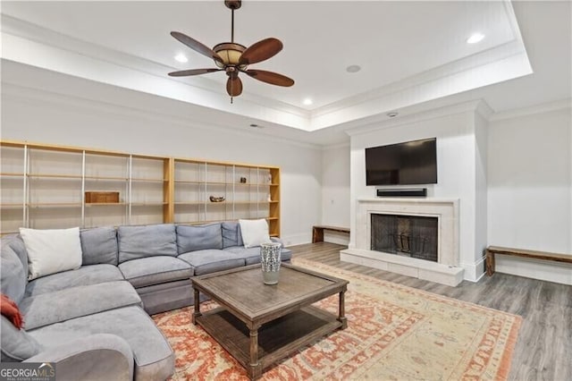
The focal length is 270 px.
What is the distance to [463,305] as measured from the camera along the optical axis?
10.3ft

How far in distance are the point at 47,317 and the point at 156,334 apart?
0.82 metres

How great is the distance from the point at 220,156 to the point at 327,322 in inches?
151

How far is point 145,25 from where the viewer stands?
282cm

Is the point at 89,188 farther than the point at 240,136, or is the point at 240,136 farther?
the point at 240,136

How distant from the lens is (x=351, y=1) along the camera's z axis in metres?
2.47

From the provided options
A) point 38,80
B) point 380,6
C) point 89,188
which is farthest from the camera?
point 89,188

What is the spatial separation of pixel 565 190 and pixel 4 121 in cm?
769

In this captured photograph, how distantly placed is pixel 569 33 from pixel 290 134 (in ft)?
14.4

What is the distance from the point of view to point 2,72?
123 inches

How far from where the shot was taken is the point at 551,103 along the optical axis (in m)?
4.02

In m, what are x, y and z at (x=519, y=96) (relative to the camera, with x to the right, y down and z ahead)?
(3.26, -1.31, 3.81)

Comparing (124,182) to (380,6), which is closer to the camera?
(380,6)

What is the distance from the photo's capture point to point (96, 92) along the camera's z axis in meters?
3.64

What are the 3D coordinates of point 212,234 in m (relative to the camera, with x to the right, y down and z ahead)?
(-1.08, 0.65, 4.00)

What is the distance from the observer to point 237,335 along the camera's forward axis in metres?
2.36

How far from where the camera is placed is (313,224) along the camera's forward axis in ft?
23.5

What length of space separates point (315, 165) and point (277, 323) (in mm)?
5134

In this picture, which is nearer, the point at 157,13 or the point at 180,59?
the point at 157,13

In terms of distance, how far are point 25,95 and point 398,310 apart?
5.33 m

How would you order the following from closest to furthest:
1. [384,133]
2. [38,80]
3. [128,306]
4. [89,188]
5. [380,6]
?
[128,306] → [380,6] → [38,80] → [89,188] → [384,133]

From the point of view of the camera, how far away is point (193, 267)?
3.18 metres

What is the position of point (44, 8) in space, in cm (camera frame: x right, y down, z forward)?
(-229, -172, 259)
